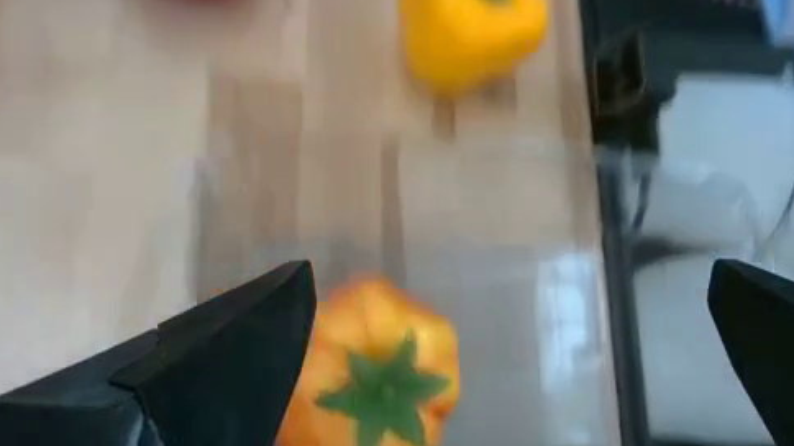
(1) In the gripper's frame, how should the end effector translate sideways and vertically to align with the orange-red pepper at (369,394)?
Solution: 4.6 cm left and 8.4 cm down.
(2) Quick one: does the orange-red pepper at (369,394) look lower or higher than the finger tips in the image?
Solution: Lower.
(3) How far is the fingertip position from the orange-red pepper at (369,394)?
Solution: Approximately 11.7 cm.
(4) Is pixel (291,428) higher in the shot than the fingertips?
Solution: No.
